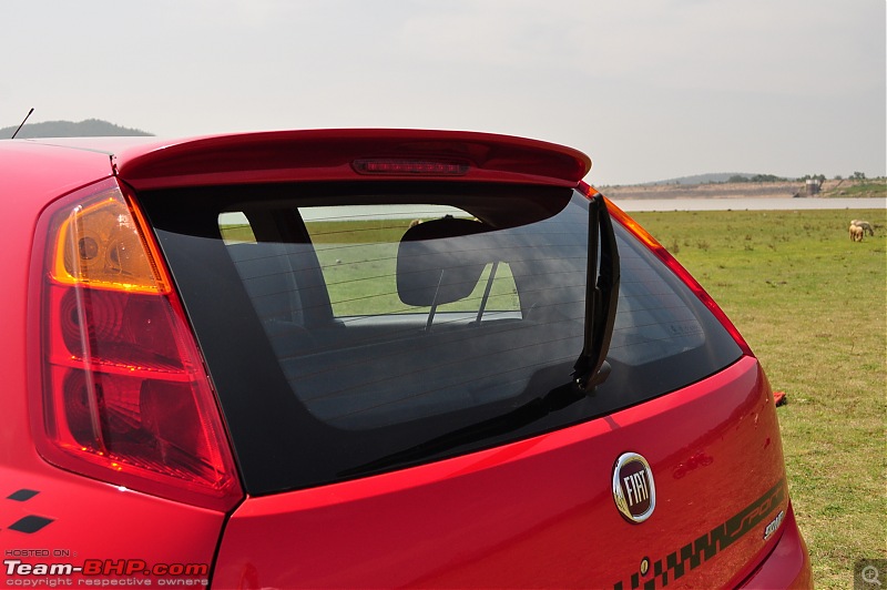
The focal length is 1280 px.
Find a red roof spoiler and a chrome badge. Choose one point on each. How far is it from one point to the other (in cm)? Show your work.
Red roof spoiler: at (344, 155), depth ≈ 195.9 cm
Chrome badge: at (634, 487), depth ≈ 192.9 cm
Offset across the image ≈ 66.7 cm
Depth offset = 195.9 - 192.9 = 3.0 cm
Distance = √(offset across the image² + depth offset²) = √(66.7² + 3.0²) = 66.8 cm
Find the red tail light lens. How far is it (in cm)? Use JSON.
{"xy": [121, 359], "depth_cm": 173.0}
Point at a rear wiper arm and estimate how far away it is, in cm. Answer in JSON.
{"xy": [599, 297], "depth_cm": 203.7}
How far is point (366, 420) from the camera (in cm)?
181.3
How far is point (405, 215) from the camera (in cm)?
210.0
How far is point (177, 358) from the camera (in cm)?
174.0
